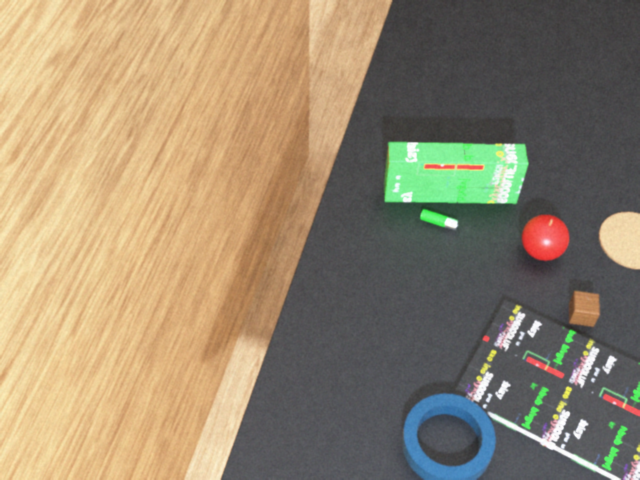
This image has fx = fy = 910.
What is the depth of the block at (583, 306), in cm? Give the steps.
Real span ≈ 4.1 cm
Edge pixels: (581, 324), (586, 293)
Span in the image = √((586 - 581)² + (324 - 293)²) = 31 px
Depth = focal length × real span / span in the image = 910 × 4.1 / 31 = 120.4 cm
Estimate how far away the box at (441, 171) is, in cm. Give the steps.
Real span ≈ 18.8 cm
Edge pixels: (385, 171), (524, 173)
Span in the image = √((524 - 385)² + (173 - 171)²) = 139 px
Depth = focal length × real span / span in the image = 910 × 18.8 / 139 = 123.1 cm
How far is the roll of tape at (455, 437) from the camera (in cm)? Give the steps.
Real span ≈ 10.7 cm
Edge pixels: (402, 437), (494, 437)
Span in the image = 494 - 402 = 92 px
Depth = focal length × real span / span in the image = 910 × 10.7 / 92 = 105.8 cm
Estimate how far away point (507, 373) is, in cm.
111.9
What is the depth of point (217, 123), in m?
1.505
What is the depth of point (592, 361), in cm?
113.0
